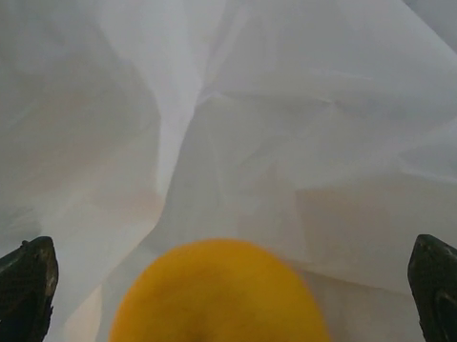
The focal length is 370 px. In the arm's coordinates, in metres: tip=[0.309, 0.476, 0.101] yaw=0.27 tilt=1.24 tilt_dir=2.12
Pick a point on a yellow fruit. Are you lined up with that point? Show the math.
Yellow fruit: pixel (217, 293)
Spot straight below the gripper: (374, 315)
Gap right in the image ≈ -0.032 m
Gap up in the image ≈ 0.002 m
Image right, in the arm's axes = (cos(yaw), sin(yaw)) = (cos(0.27), sin(0.27)) = (0.964, 0.267)
Image up, in the arm's axes = (-sin(yaw), cos(yaw)) = (-0.267, 0.964)
Move = gap right × image right + gap up × image up = -0.032 × (0.964, 0.267) + 0.002 × (-0.267, 0.964) = (-0.031, -0.007) m
Goal = tip + move = (0.309, 0.476) + (-0.031, -0.007) = (0.278, 0.469) m
Distance to move = √((-0.031)² + (-0.007)²) = 0.032 m
Lined up (within 0.02 m)? 0.032 ≥ 0.02, so no
